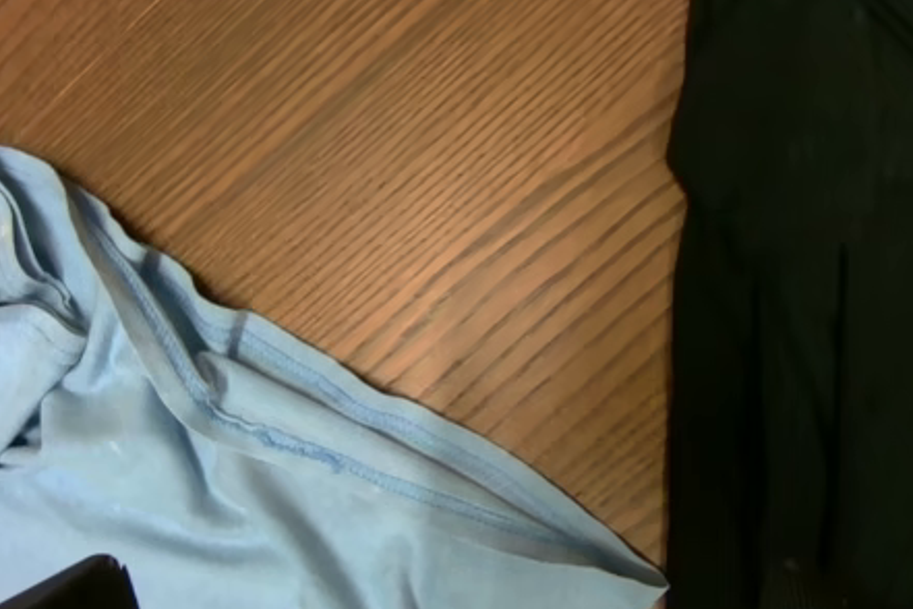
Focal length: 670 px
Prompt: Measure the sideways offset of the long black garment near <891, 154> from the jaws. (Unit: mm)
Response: 164 right

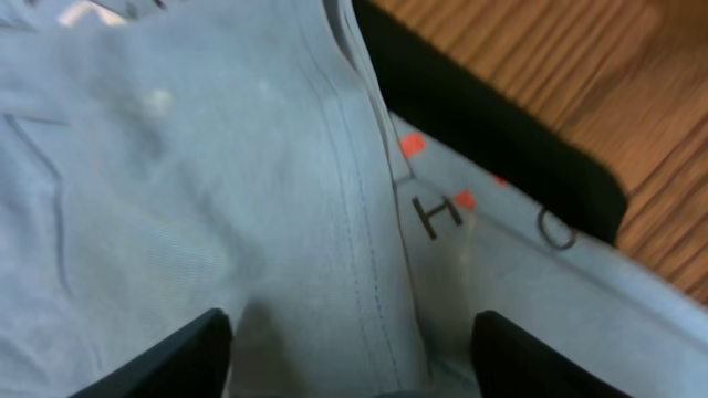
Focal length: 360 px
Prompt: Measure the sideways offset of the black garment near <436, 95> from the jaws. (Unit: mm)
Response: 31 right

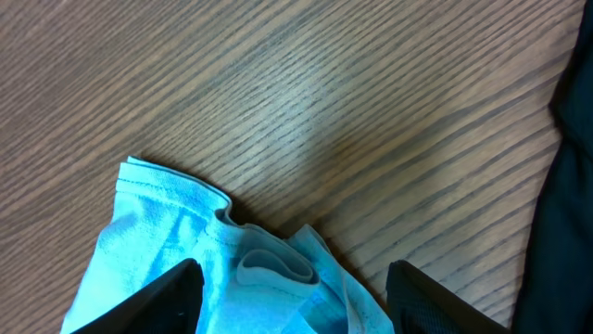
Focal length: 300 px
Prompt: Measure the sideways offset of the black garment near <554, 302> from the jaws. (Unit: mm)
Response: 131 right

